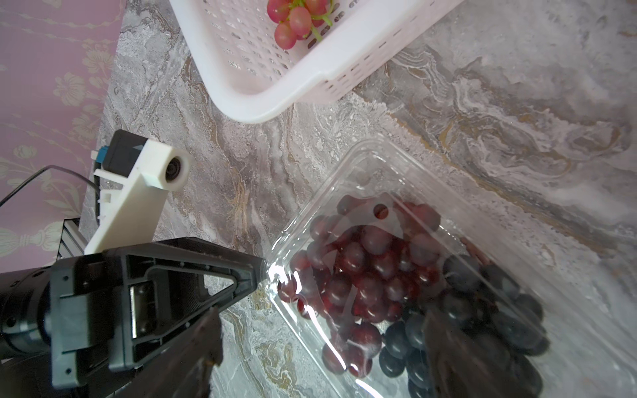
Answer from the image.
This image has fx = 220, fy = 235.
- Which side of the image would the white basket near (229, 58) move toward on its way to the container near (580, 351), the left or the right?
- Right
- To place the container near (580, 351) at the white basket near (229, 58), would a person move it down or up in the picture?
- Up
